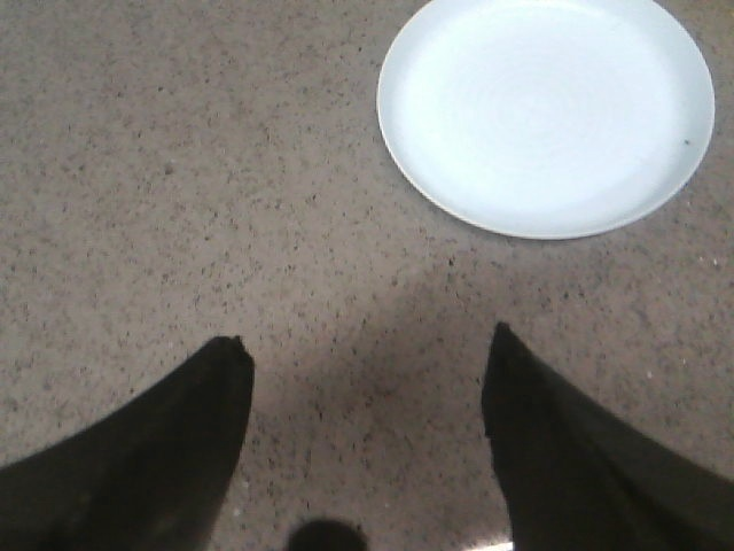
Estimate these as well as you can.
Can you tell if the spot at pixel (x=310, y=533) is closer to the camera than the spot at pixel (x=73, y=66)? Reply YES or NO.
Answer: YES
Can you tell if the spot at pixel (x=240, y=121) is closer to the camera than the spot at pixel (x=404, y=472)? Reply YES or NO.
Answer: NO
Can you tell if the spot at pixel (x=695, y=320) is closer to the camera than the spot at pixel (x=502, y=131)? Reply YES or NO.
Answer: YES
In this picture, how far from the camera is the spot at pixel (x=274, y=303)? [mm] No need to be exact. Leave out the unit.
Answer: 309
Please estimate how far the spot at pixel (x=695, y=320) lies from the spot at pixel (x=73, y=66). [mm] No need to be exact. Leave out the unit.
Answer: 412
